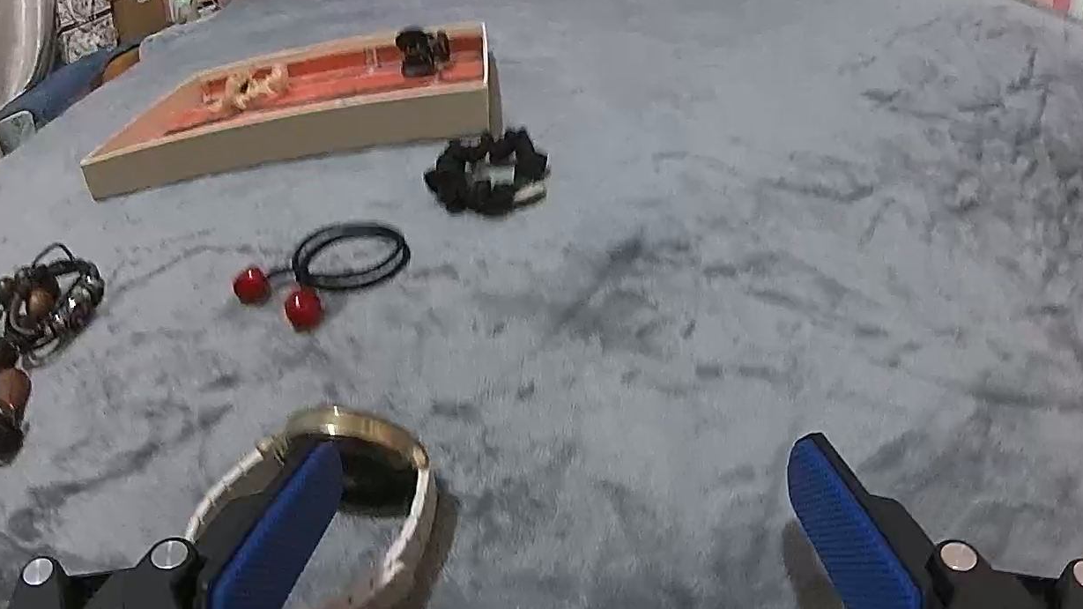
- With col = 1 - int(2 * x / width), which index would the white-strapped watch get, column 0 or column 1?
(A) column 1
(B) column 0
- A
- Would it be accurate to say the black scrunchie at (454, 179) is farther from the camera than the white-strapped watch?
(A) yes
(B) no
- A
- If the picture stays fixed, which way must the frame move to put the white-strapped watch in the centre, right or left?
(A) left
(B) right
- A
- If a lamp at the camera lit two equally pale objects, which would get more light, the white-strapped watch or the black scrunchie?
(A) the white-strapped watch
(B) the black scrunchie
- A
